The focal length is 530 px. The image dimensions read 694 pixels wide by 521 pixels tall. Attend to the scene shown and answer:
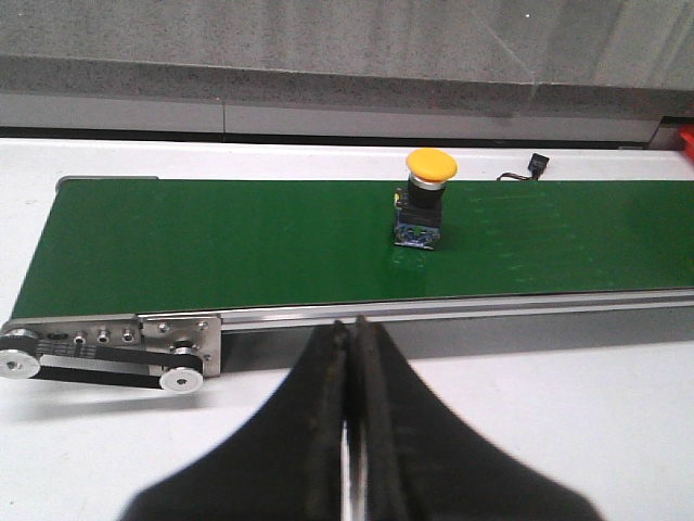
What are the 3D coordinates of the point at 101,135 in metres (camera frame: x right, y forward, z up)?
(-0.285, 0.620, 0.117)

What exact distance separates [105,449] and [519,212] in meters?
0.377

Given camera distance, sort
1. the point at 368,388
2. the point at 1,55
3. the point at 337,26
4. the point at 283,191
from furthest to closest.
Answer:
the point at 337,26
the point at 1,55
the point at 283,191
the point at 368,388

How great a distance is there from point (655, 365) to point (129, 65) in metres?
0.579

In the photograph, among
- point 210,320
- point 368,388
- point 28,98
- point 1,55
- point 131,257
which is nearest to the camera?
point 368,388

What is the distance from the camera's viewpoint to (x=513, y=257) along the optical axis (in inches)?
17.14

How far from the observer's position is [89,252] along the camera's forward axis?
1.261 ft

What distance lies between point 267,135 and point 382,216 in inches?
10.26

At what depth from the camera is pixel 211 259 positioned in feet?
1.289

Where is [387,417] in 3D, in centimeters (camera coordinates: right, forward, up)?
(0.6, 7.9, -2.7)

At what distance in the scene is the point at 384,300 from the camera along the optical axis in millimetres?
385

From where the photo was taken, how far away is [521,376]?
17.14 inches

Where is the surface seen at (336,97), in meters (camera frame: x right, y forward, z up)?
(-0.013, 0.622, 0.163)

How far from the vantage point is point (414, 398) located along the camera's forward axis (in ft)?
0.280

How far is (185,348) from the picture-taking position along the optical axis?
0.361 metres

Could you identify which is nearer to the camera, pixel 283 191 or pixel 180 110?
pixel 283 191

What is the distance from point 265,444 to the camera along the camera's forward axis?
0.071m

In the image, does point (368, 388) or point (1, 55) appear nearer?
point (368, 388)

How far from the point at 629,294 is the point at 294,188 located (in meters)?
0.288

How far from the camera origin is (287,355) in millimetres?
423

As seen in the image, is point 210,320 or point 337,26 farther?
point 337,26

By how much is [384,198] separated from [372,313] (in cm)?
13.0

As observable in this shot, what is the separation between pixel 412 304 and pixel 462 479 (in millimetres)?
328
